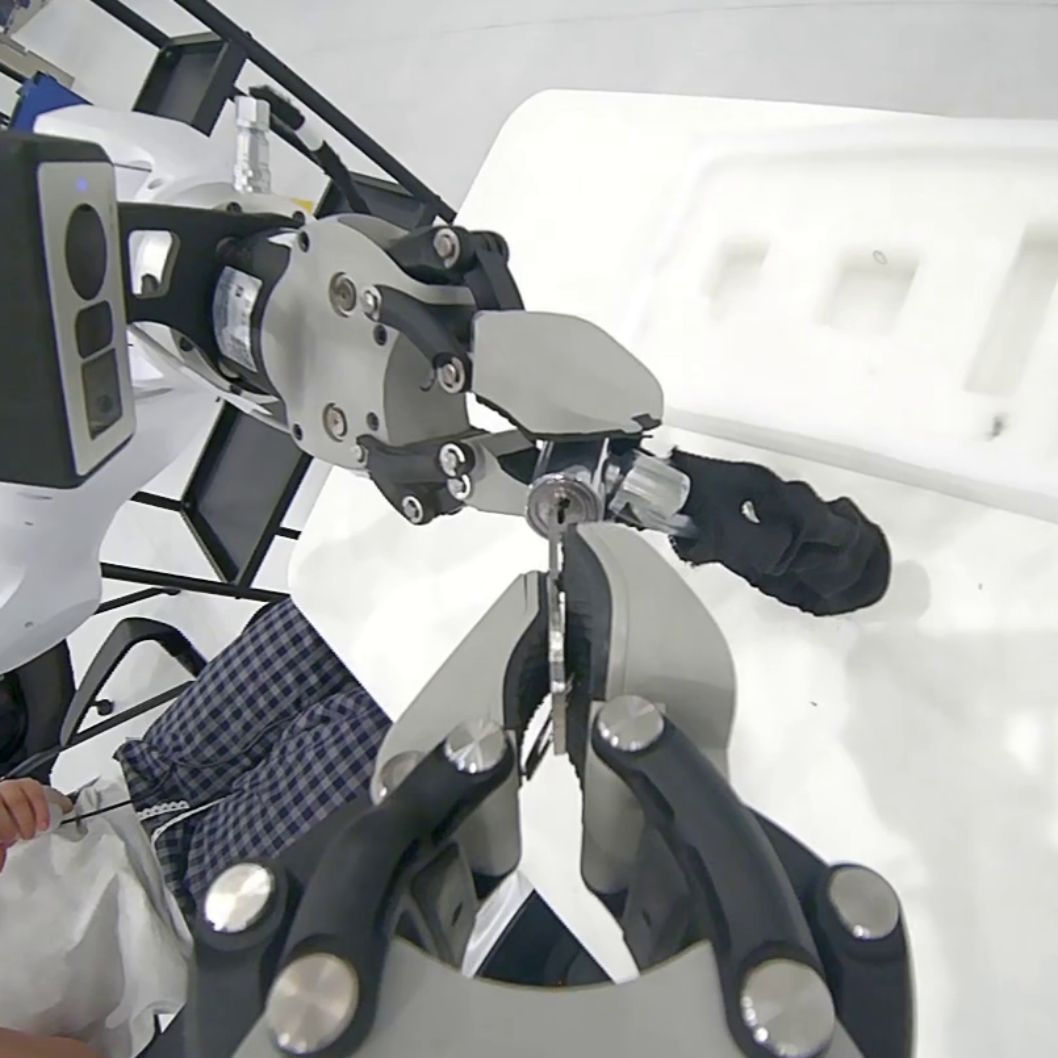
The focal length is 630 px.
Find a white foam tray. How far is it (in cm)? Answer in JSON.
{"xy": [904, 300], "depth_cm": 35.7}
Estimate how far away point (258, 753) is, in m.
0.81
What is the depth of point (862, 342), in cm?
36.6
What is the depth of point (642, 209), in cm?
51.2
